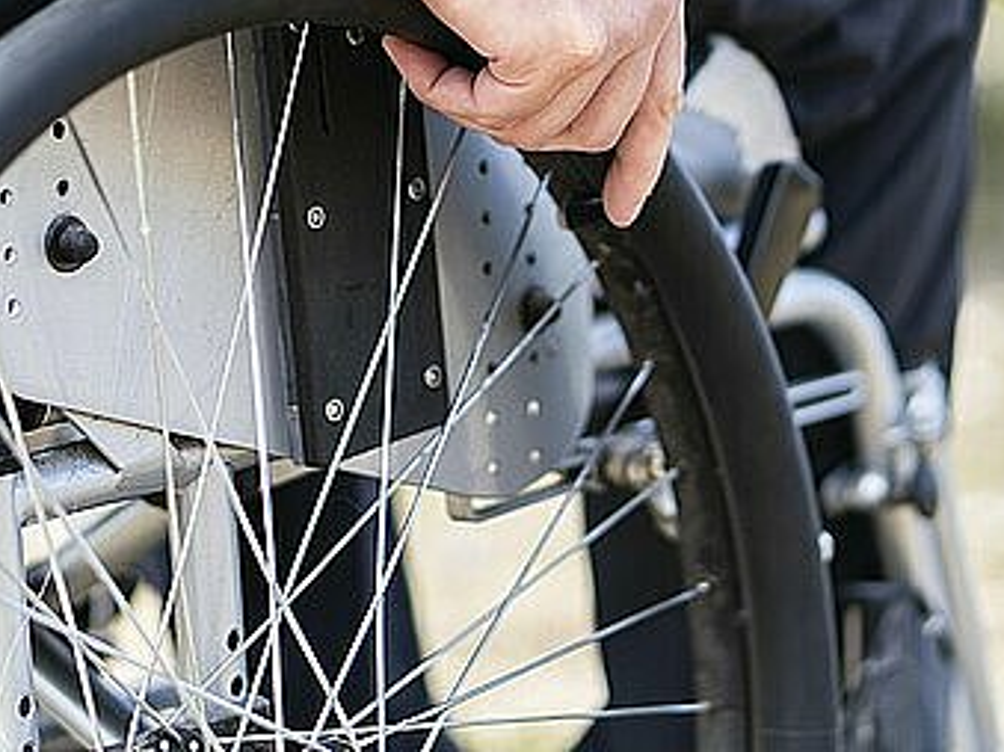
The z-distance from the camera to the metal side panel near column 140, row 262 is 6.5 feet.
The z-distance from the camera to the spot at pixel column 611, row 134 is 6.6 feet.
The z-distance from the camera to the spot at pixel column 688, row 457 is 7.2 feet.
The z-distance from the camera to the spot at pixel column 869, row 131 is 9.2 feet.
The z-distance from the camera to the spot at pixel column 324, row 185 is 6.6 feet.
